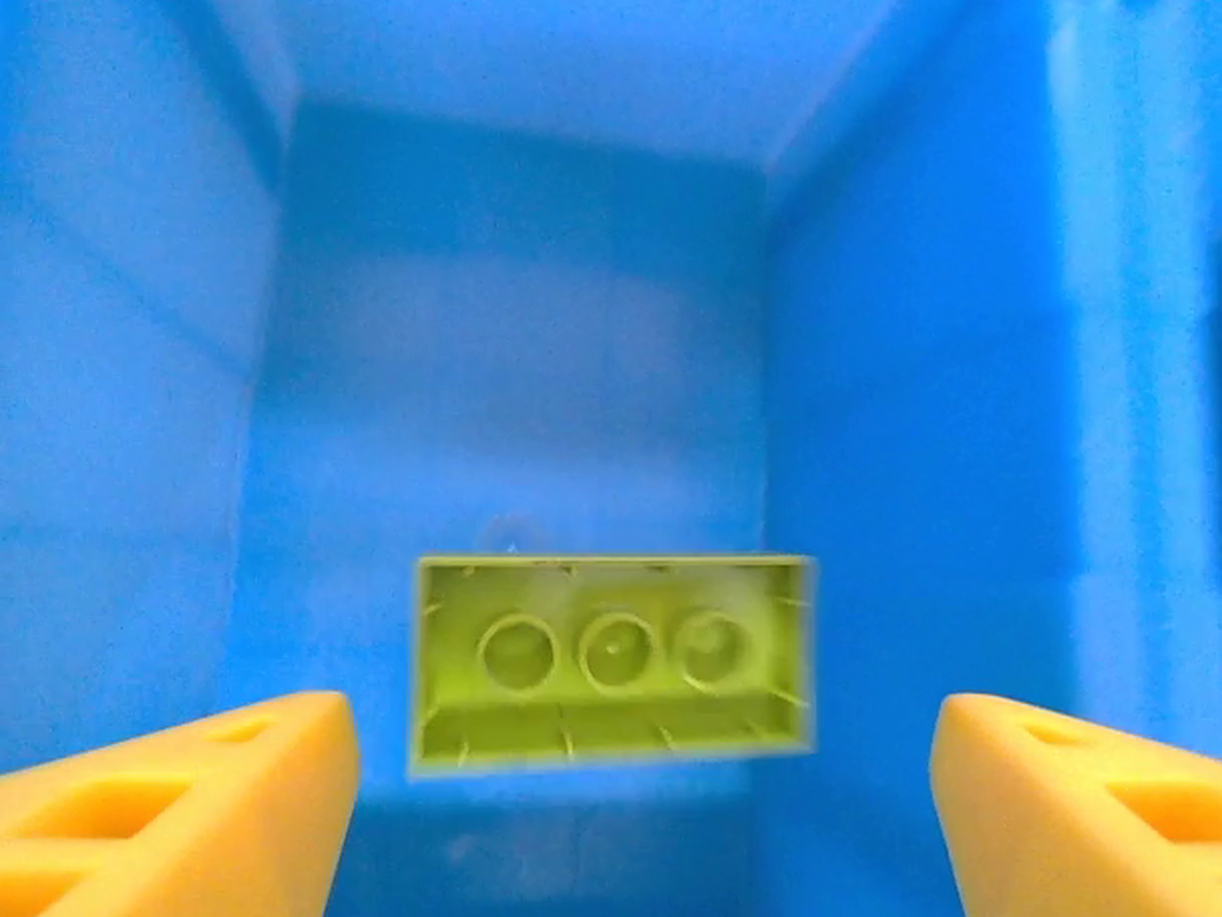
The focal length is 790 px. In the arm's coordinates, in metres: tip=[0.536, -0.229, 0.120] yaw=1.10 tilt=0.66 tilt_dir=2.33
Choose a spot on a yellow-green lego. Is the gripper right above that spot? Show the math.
Yellow-green lego: pixel (547, 658)
Spot straight below the gripper: (556, 662)
Offset right in the picture ~ -0.001 m
Offset up in the picture ~ 0.000 m
Picture right, in the arm's axes = (cos(yaw), sin(yaw)) = (cos(1.10), sin(1.10)) = (0.454, 0.891)
Picture up, in the arm's axes = (-sin(yaw), cos(yaw)) = (-0.891, 0.454)
Move = offset right * picture right + offset up * picture up = -0.001 * (0.454, 0.891) + 0.000 * (-0.891, 0.454) = (0.000, -0.001) m
Goal = tip + move = (0.536, -0.229) + (0.000, -0.001) = (0.536, -0.230) m
Distance to move = sqrt(0.000**2 + (-0.001)**2) = 0.001 m
Lined up (within 0.02 m)? 0.001 < 0.02, so yes
